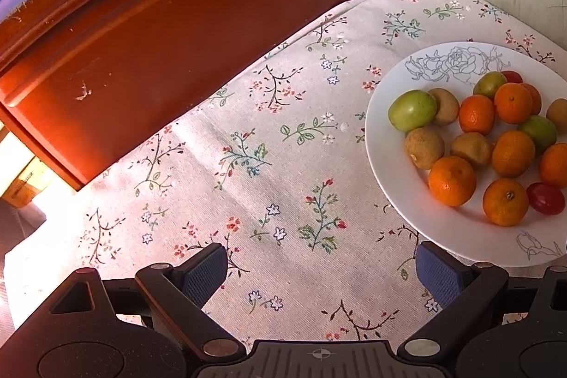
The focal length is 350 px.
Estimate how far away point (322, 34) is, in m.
0.326
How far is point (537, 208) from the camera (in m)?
0.201
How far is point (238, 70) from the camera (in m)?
0.321
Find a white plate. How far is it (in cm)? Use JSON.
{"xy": [454, 67], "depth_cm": 27.7}
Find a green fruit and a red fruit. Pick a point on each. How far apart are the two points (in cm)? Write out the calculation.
Green fruit: pixel (415, 109), depth ≈ 22.7 cm
Red fruit: pixel (546, 198), depth ≈ 19.6 cm
Offset in the image plane ≈ 10.6 cm
Depth offset = 22.7 − 19.6 = 3.1 cm
Total distance = √(offset in the image plane² + depth offset²) = √(10.6² + 3.1²) = 11.0 cm
